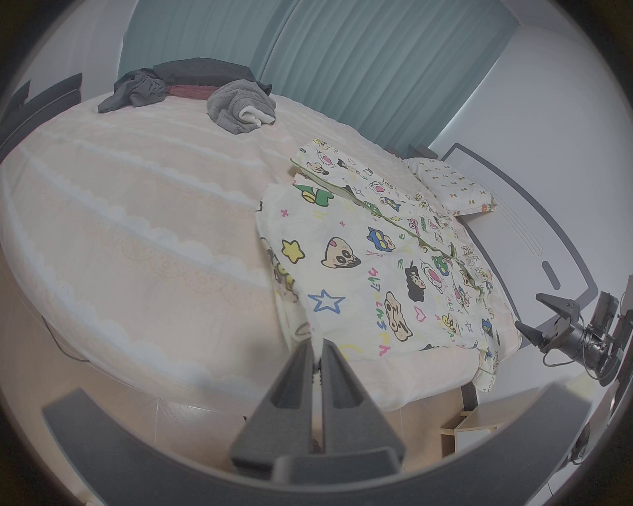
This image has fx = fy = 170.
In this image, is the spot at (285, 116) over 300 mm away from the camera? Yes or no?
Yes.
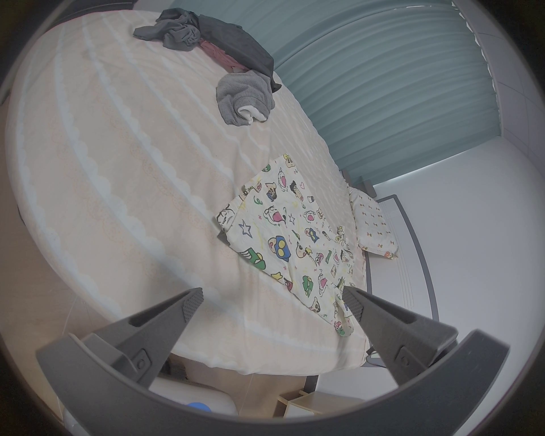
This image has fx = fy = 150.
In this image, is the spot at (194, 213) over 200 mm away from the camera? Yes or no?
No.
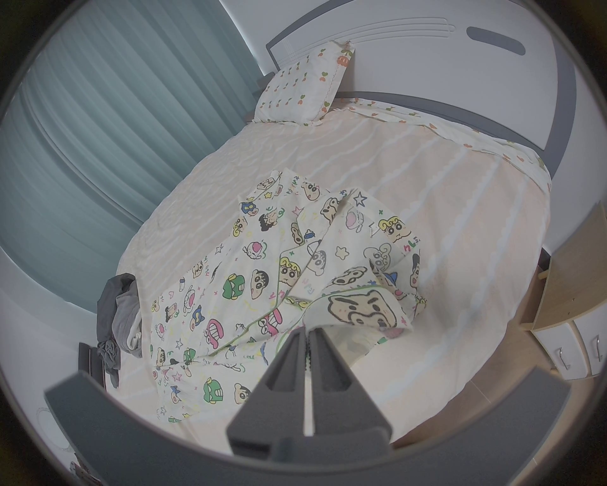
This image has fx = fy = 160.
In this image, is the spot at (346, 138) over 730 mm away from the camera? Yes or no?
No.
